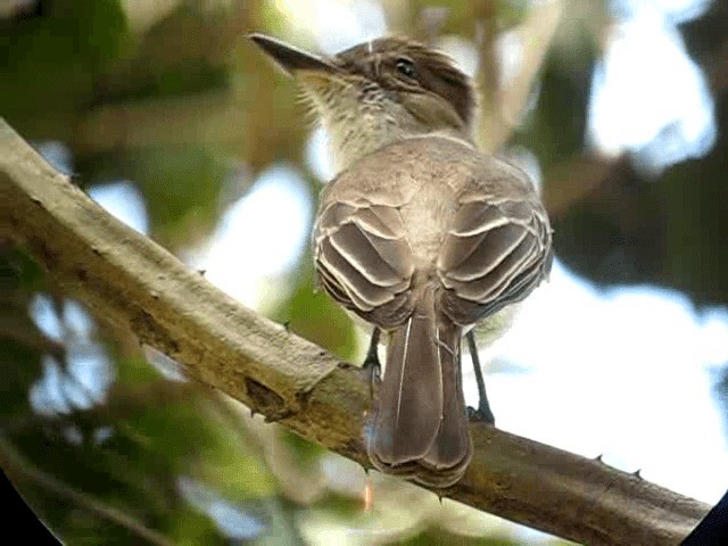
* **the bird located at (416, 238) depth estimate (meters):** 0.696
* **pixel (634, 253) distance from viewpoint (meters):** 0.636
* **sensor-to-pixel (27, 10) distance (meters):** 0.616
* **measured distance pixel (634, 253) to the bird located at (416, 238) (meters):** 0.088
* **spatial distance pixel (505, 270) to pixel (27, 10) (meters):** 0.173
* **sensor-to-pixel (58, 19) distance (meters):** 0.610
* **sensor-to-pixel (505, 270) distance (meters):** 0.673
